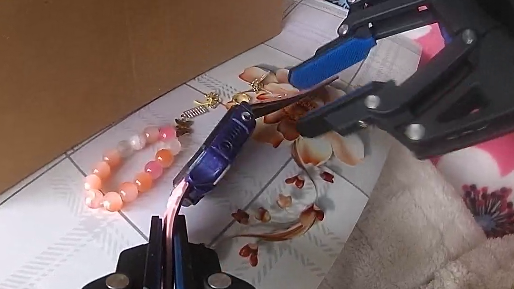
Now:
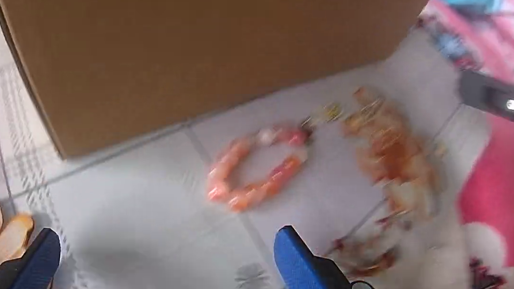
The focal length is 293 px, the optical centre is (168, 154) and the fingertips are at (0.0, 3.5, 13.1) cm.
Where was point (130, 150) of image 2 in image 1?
[26, 187]
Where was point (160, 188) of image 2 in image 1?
[48, 210]
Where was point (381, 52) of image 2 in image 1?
[268, 29]
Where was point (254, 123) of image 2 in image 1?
[131, 132]
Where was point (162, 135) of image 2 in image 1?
[51, 167]
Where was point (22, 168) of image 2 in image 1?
out of view
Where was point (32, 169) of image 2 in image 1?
out of view
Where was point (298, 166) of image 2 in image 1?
[172, 157]
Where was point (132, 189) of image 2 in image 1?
[27, 216]
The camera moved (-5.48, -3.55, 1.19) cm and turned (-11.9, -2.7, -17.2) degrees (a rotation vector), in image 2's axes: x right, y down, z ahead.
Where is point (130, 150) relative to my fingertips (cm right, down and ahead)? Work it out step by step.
Match in image 1: (26, 187)
Lens distortion: too large to triangulate
Estimated depth ≈ 14.6 cm
Right of the camera = (x − centre x) × depth / focal length = (130 − 168) × 14.6 / 293 = -1.9 cm
Down from the camera = (y − centre y) × depth / focal length = (150 − 154) × 14.6 / 293 = -0.2 cm
Offset = (right, down, depth) − fingertips = (-1.9, -0.2, 14.6) − (0.0, 3.5, 13.1) = (-1.9, -3.7, 1.5) cm
If I closed now, would that point be between the fingertips? no
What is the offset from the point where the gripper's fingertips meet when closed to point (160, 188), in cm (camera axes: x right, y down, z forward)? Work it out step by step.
Match in image 1: (48, 210)
Lens distortion: too large to triangulate
Estimated depth ≈ 13.8 cm
Right of the camera = (x − centre x) × depth / focal length = (160 − 168) × 13.8 / 293 = -0.4 cm
Down from the camera = (y − centre y) × depth / focal length = (188 − 154) × 13.8 / 293 = 1.6 cm
Offset = (right, down, depth) − fingertips = (-0.4, 1.6, 13.8) − (0.0, 3.5, 13.1) = (-0.4, -1.9, 0.7) cm
If I closed now, would that point be between the fingertips? maybe
